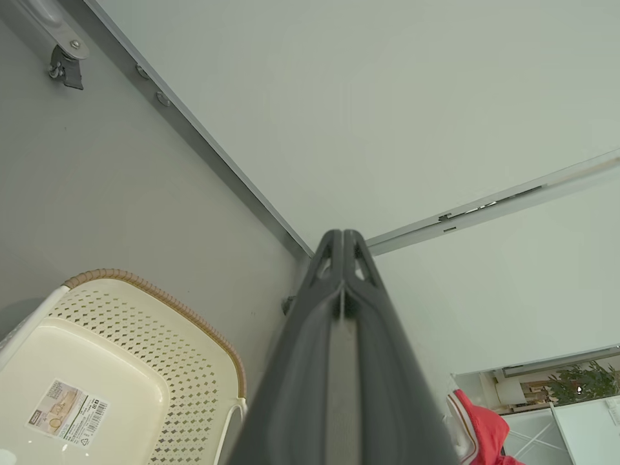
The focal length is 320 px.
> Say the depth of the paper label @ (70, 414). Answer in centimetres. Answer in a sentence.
Measured from the camera, the paper label @ (70, 414) is 38.9 centimetres away.
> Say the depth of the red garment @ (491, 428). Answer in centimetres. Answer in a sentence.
Measured from the camera, the red garment @ (491, 428) is 53.6 centimetres away.
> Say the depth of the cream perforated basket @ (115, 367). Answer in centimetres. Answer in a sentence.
Measured from the camera, the cream perforated basket @ (115, 367) is 45.6 centimetres away.
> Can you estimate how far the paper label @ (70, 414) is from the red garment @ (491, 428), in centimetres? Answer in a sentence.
A straight line from the red garment @ (491, 428) to the paper label @ (70, 414) would be 64.1 centimetres long.
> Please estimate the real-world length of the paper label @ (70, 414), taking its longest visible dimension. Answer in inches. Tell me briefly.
The estimated length of the paper label @ (70, 414) is 3.2 inches.
